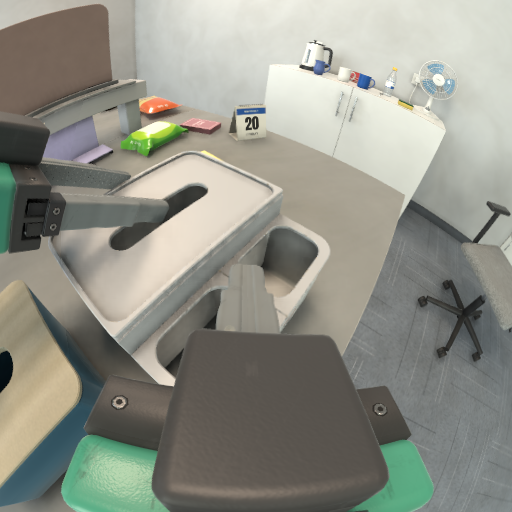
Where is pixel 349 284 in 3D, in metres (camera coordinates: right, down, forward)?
(0.118, 0.036, 0.299)

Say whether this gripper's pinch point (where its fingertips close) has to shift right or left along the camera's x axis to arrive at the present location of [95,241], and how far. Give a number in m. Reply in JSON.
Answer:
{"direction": "left", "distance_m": 0.115}

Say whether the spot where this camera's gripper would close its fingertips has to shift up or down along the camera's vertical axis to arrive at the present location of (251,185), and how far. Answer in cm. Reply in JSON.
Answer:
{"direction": "up", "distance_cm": 7.8}

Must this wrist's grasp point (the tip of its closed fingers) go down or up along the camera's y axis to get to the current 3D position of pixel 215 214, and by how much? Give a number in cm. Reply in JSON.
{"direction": "up", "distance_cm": 4.6}

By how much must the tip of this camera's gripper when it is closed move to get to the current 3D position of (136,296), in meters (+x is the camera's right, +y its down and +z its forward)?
(-0.066, 0.011, -0.029)

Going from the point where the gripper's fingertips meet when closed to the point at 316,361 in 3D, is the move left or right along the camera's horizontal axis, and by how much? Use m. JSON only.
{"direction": "right", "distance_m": 0.018}

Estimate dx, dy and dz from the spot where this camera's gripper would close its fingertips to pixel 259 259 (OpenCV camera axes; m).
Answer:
(0.011, -0.009, 0.109)

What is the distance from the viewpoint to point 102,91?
36.7 cm

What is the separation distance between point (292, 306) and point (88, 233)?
0.168 metres

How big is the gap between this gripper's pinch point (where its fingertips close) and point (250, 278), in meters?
0.023

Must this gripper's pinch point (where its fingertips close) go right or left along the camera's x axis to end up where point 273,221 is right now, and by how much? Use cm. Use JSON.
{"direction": "right", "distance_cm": 2.3}

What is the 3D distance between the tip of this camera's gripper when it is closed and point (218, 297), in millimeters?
60

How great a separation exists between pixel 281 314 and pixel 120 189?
0.588 feet

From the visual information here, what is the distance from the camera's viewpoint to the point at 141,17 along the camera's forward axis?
1.924 meters

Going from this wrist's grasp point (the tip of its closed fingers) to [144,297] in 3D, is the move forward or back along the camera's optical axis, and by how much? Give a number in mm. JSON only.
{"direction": "back", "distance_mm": 29}

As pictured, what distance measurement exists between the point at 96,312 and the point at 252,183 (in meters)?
0.170

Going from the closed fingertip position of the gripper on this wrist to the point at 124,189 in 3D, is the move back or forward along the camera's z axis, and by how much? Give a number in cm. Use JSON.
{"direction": "forward", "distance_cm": 3.5}

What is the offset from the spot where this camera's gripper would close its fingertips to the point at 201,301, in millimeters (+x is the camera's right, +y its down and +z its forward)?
(-39, 25, 34)

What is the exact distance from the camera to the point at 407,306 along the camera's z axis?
118.1cm

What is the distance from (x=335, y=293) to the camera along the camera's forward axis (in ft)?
0.944
